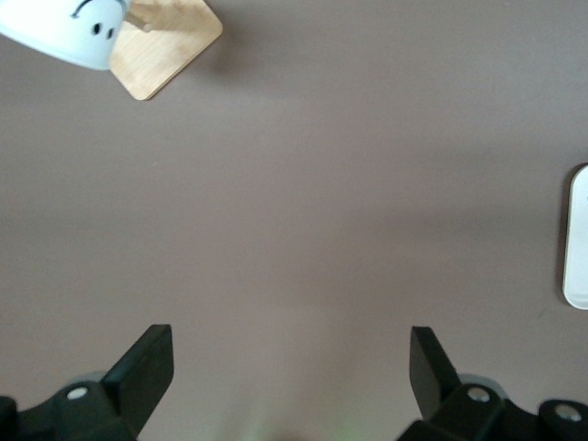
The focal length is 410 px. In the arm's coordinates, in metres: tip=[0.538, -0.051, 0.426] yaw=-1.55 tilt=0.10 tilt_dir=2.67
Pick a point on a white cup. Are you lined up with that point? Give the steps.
White cup: at (65, 10)
Where the gripper would land: (323, 187)
Gap right in the picture: about -0.169 m
Gap up in the picture: about 0.174 m
Picture right, in the arm's axes = (cos(yaw), sin(yaw)) = (cos(-1.55), sin(-1.55)) = (0.021, -1.000)
Picture up, in the arm's axes = (-sin(yaw), cos(yaw)) = (1.000, 0.021)
Move = gap right * picture right + gap up * picture up = -0.169 * (0.021, -1.000) + 0.174 * (1.000, 0.021) = (0.170, 0.173) m
New position = tip + move = (0.538, -0.051) + (0.170, 0.173) = (0.708, 0.122) m
Distance to move = sqrt(0.170^2 + 0.173^2) = 0.243 m
Lined up (within 0.02 m)? 0.243 >= 0.02, so no
